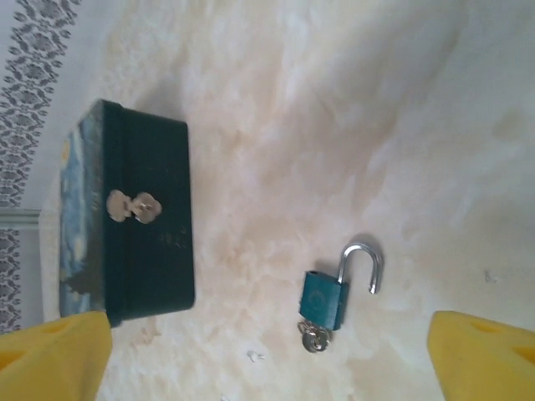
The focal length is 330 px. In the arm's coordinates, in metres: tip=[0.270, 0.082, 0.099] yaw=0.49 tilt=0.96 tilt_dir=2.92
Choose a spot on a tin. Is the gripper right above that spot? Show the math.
Tin: pixel (135, 226)
Where the gripper would land: (403, 295)
Error right in the image ≈ -0.181 m
Error up in the image ≈ 0.035 m
Image right, in the arm's axes = (cos(yaw), sin(yaw)) = (cos(0.49), sin(0.49)) = (0.882, 0.471)
Image up, in the arm's axes = (-sin(yaw), cos(yaw)) = (-0.471, 0.882)
Move = error right · image right + error up · image up = -0.181 · (0.882, 0.471) + 0.035 · (-0.471, 0.882) = (-0.176, -0.054) m
New position = tip + move = (0.270, 0.082) + (-0.176, -0.054) = (0.094, 0.028) m
Length of the move = √((-0.176)² + (-0.054)²) = 0.184 m
Lined up (within 0.02 m)? 0.184 ≥ 0.02, so no
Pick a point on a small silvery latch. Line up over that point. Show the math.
Small silvery latch: pixel (135, 206)
Where the gripper would land: (403, 295)
Error right in the image ≈ -0.179 m
Error up in the image ≈ 0.050 m
Image right, in the arm's axes = (cos(yaw), sin(yaw)) = (cos(0.49), sin(0.49)) = (0.882, 0.471)
Image up, in the arm's axes = (-sin(yaw), cos(yaw)) = (-0.471, 0.882)
Move = error right · image right + error up · image up = -0.179 · (0.882, 0.471) + 0.050 · (-0.471, 0.882) = (-0.181, -0.040) m
New position = tip + move = (0.270, 0.082) + (-0.181, -0.040) = (0.089, 0.042) m
Length of the move = √((-0.181)² + (-0.040)²) = 0.185 m
Lined up before moving (within 0.02 m)? 0.185 ≥ 0.02, so no
